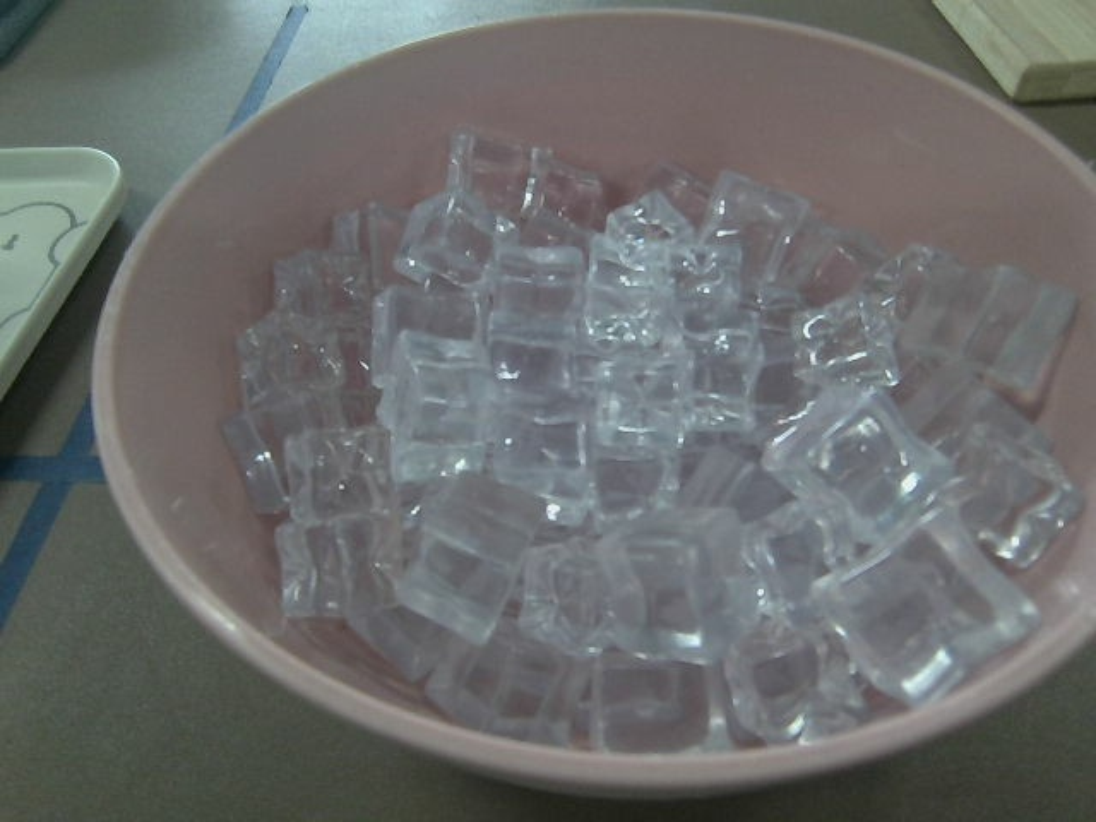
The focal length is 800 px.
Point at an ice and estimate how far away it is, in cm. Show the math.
Position in the image: (476, 523)
Edge pixels: (438, 620), (493, 482)
Size in pixels = sqrt((493 - 438)^2 + (620 - 482)^2) = 149 px
Actual size: about 3.0 cm
Depth = focal length * actual size / size in pixels = 800 * 3.0 / 149 = 16.1 cm
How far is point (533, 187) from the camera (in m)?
0.23
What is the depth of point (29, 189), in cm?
34.2
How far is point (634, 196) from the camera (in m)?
0.24
